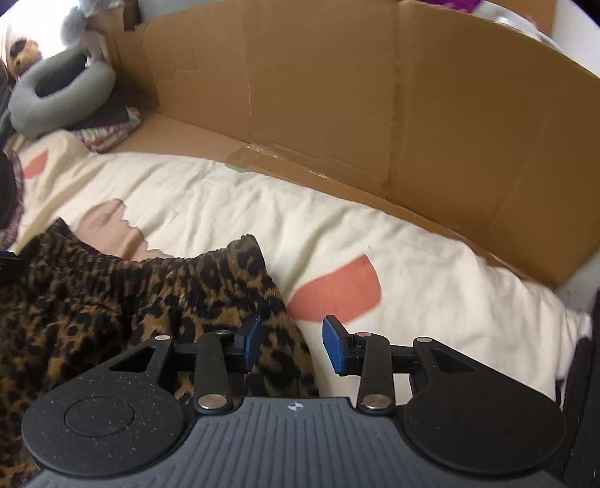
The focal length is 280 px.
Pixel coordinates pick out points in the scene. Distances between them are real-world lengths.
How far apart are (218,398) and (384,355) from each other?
51 mm

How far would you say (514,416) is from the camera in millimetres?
41

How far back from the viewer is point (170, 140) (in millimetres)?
349

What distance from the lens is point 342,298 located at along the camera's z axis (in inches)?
7.60

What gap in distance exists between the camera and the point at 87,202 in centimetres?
25.5

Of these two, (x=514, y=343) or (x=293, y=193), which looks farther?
(x=293, y=193)

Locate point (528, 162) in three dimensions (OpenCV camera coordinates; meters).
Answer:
(0.174, -0.074, 0.152)

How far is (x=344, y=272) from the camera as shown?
0.674 ft

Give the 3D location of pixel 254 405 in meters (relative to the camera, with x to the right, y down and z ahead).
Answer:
(-0.011, 0.034, 0.057)

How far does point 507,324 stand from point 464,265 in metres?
0.059

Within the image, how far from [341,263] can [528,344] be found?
159 mm

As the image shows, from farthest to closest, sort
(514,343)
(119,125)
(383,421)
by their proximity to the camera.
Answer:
(119,125) → (514,343) → (383,421)

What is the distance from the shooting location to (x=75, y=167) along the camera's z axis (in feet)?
0.949

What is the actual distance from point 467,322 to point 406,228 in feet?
0.307

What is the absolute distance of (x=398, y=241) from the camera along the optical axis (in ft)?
0.707

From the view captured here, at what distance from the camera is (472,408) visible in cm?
4.7

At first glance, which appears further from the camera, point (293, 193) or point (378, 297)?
point (293, 193)

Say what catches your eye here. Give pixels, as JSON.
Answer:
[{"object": "bed", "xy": [233, 203]}]
